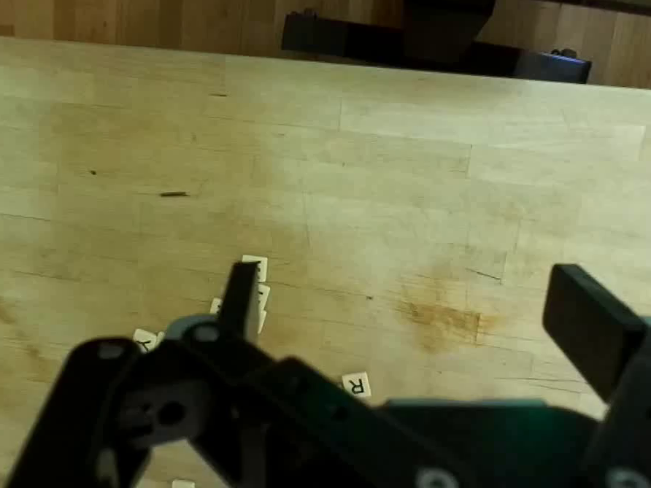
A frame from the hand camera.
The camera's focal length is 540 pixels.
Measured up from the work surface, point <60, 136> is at 0.0 inches.
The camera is 14.9 inches above the work surface.
